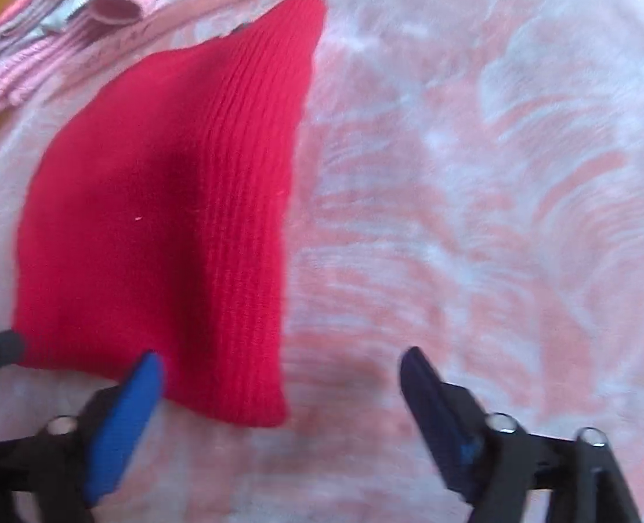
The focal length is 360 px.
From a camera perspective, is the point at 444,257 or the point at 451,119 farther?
the point at 451,119

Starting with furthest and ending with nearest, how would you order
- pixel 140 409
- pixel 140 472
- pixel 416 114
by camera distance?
pixel 416 114, pixel 140 472, pixel 140 409

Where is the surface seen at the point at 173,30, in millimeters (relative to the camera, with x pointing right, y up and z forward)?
(-179, 294, 351)

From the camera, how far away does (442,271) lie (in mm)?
154

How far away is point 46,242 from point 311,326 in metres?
0.184

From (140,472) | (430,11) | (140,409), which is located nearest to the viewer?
(140,409)

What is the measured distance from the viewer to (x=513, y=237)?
0.149 m

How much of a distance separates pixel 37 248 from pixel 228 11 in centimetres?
32.6

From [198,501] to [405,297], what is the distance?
141 millimetres

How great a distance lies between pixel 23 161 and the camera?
36.7cm

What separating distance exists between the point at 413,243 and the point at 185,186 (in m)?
0.109

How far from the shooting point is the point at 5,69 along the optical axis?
0.424 m

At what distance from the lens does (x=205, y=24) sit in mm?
327

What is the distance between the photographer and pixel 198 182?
0.147 m

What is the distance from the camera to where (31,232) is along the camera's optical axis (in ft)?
0.625

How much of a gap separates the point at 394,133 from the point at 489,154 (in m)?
0.056

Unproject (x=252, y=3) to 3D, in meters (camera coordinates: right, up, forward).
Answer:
(-0.069, 0.289, 0.317)

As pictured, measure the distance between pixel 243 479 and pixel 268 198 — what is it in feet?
0.420

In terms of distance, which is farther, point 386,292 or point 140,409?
point 386,292

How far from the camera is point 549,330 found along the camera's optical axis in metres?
0.129

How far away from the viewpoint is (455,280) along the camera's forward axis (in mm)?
151

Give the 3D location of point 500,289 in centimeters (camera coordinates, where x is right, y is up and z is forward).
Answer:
(7.9, -1.2, 14.3)

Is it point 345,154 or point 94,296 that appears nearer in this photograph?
point 94,296
